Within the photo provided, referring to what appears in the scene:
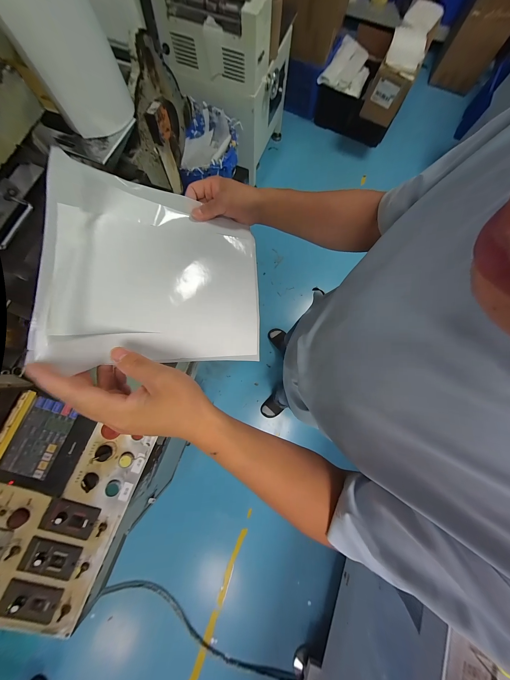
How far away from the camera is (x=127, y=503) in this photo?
473 mm

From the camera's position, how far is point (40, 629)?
0.41m

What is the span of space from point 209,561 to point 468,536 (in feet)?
6.28

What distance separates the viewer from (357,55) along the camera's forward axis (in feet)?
5.54

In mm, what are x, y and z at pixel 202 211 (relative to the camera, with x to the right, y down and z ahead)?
(-84, -206, 346)

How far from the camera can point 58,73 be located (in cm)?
40.6

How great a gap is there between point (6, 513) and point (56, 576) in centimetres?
16.5

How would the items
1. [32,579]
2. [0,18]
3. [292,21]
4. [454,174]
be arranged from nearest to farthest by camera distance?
[454,174], [0,18], [32,579], [292,21]

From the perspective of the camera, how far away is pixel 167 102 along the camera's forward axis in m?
0.64

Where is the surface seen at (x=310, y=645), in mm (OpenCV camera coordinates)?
(273, 1494, 1052)

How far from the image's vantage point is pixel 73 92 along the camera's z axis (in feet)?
1.42

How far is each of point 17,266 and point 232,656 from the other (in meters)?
1.93

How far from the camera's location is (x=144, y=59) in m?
0.52

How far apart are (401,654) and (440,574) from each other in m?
0.90

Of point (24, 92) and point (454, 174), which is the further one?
point (24, 92)

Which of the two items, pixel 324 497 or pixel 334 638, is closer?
pixel 324 497

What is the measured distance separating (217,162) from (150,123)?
0.80 metres

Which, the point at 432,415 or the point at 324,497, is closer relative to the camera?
the point at 432,415

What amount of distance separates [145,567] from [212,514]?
0.53 meters

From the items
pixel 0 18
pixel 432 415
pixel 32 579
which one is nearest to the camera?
pixel 432 415

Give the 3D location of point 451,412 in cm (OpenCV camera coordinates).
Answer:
(14.7, 5.4, 16.1)

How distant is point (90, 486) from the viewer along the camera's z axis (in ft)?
1.51

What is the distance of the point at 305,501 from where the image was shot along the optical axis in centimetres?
24.0
